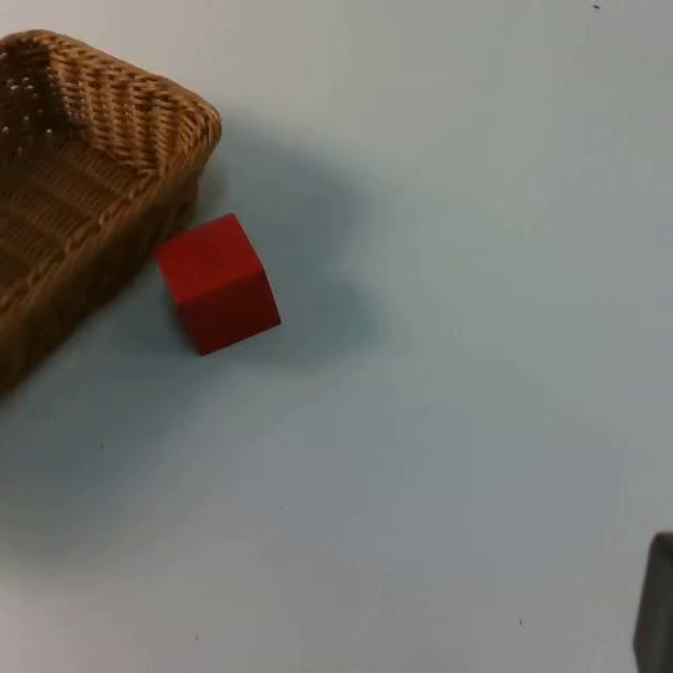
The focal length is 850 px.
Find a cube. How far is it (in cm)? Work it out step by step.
Position in the image: (219, 281)
Edges: (195, 228), (239, 341)
Span in pixels = √((239 - 195)² + (341 - 228)²) = 121 px
Physical span ≈ 6.7 cm
Distance = focal length × physical span / span in pixels = 850 × 6.7 / 121 = 47.1 cm
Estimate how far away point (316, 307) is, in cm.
49.5
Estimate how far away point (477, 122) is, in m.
0.57
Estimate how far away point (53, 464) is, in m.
0.45
